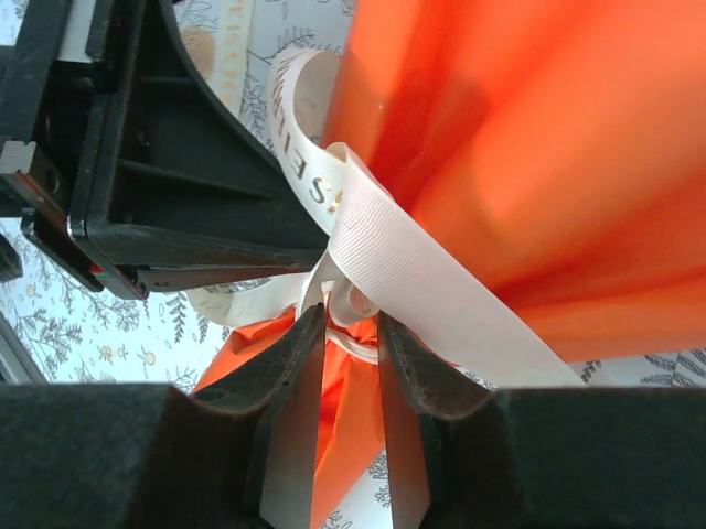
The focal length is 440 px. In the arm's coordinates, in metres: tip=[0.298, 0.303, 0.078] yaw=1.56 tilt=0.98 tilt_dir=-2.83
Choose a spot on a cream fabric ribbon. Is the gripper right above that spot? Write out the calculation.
Cream fabric ribbon: at (381, 263)
Going straight down, the gripper lands at: (350, 318)
Offset right in the picture ≈ 0.024 m
Offset up in the picture ≈ 0.017 m
Picture right, in the arm's axes = (cos(yaw), sin(yaw)) = (cos(1.56), sin(1.56)) = (0.011, 1.000)
Picture up, in the arm's axes = (-sin(yaw), cos(yaw)) = (-1.000, 0.011)
Move = offset right × picture right + offset up × picture up = 0.024 × (0.011, 1.000) + 0.017 × (-1.000, 0.011) = (-0.017, 0.024) m
Target = tip + move = (0.298, 0.303) + (-0.017, 0.024) = (0.281, 0.327) m
Distance to move = √((-0.017)² + 0.024²) = 0.029 m
Lined up (within 0.02 m)? 0.029 ≥ 0.02, so no
